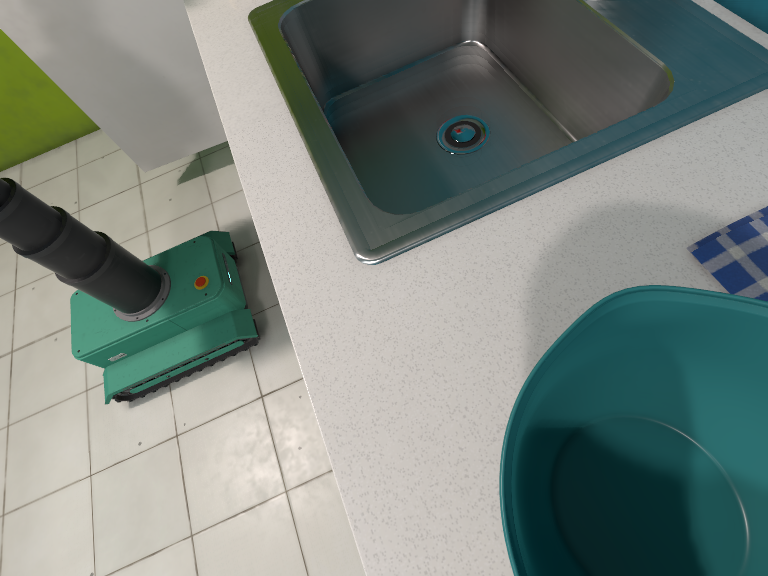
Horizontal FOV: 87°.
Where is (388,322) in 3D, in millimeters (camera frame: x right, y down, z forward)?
(4, 33, 384)

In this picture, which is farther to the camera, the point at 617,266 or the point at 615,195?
the point at 615,195

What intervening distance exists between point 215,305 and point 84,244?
379 mm

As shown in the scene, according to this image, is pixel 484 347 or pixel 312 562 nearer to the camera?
pixel 484 347

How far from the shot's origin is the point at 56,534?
124.6 cm

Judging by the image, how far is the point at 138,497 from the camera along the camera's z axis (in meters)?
1.253

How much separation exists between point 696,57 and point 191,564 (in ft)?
5.045

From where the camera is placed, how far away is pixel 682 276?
0.356 metres

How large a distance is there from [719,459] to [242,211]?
169.5 cm

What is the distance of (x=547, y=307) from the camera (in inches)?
14.35

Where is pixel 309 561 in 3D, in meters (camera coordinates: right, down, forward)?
(-0.202, 0.742, 1.102)

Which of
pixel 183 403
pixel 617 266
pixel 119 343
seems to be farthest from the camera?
pixel 183 403

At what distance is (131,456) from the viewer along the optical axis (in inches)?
51.75

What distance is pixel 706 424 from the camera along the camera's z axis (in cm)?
28.4

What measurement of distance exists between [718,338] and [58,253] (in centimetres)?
123.1

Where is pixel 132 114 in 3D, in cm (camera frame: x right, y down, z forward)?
(-90.8, -62.6, 146.5)

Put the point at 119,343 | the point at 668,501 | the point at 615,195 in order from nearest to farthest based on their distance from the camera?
the point at 668,501 < the point at 615,195 < the point at 119,343

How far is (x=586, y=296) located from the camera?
1.191 ft

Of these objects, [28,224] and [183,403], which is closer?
[28,224]

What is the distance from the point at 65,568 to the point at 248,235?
3.920 feet

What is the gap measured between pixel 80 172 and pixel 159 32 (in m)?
1.076

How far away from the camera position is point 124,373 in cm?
130.3

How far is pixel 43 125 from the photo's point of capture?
1.997 m
